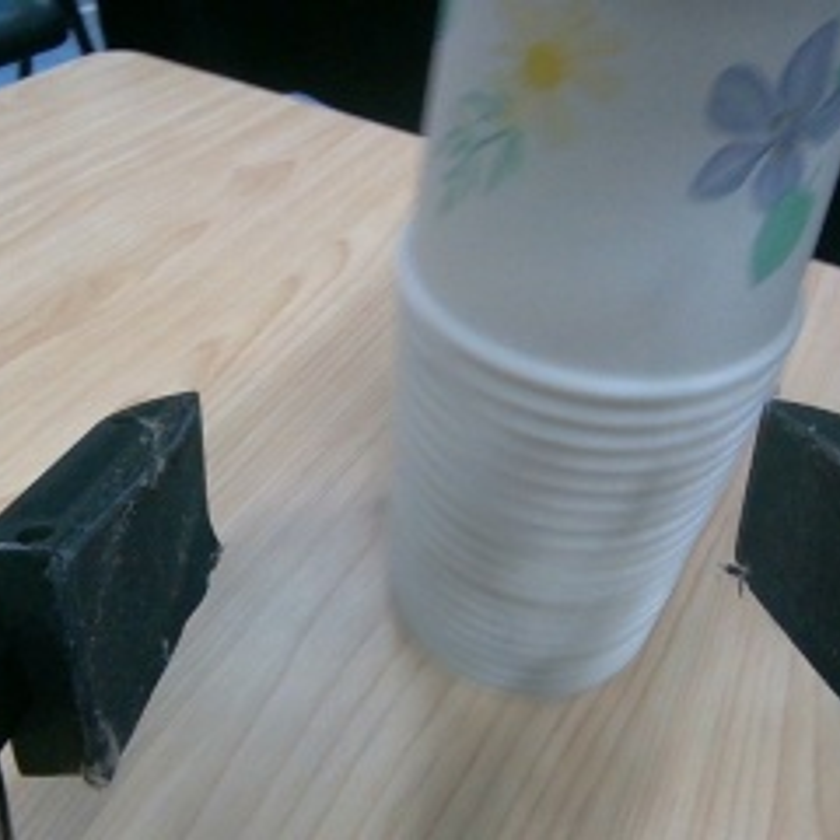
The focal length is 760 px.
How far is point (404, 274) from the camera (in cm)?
13.5
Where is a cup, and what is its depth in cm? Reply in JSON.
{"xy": [638, 120], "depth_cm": 9.5}
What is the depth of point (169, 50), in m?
1.275
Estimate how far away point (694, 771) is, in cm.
17.3
